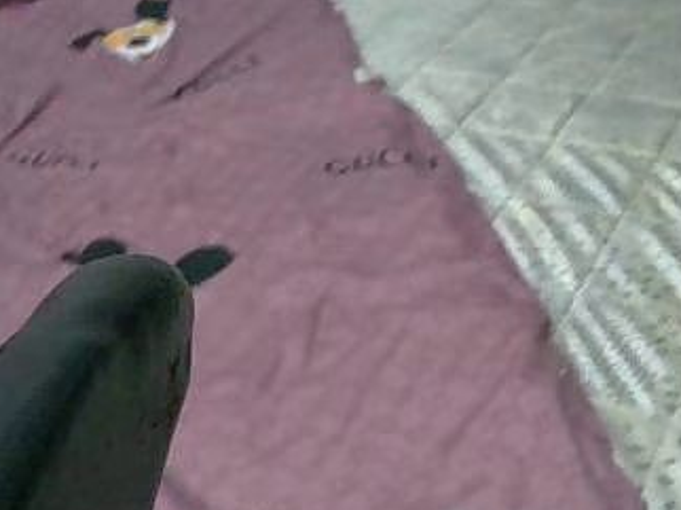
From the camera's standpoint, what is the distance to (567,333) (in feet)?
1.946

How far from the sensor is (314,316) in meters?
0.616

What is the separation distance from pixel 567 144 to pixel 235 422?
0.409 m

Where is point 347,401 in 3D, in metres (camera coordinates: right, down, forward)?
(0.005, 0.093, 0.550)

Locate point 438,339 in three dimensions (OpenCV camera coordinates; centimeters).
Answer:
(6.6, 5.7, 57.1)

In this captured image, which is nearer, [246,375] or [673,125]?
[246,375]

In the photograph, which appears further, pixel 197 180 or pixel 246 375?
pixel 197 180

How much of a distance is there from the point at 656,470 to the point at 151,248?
0.425 metres

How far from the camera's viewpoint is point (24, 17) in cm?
108.6

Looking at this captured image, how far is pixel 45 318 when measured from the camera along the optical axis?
3.32 inches

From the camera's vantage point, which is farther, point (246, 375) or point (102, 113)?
point (102, 113)

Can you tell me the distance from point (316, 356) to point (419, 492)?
0.135 metres

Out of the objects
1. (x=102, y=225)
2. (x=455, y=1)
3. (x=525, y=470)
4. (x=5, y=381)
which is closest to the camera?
(x=5, y=381)

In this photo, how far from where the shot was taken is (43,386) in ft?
0.237

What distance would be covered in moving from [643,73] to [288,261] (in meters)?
0.440

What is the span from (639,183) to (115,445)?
69.7 centimetres

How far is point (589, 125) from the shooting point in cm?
79.5

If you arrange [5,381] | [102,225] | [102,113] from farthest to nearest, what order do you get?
[102,113] → [102,225] → [5,381]

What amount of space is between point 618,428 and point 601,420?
1.2cm

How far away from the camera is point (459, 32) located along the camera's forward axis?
0.986 m

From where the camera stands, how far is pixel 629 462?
0.505 m

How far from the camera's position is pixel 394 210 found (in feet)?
2.275

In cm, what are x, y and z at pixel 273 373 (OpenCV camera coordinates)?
(-4.4, 7.9, 58.0)
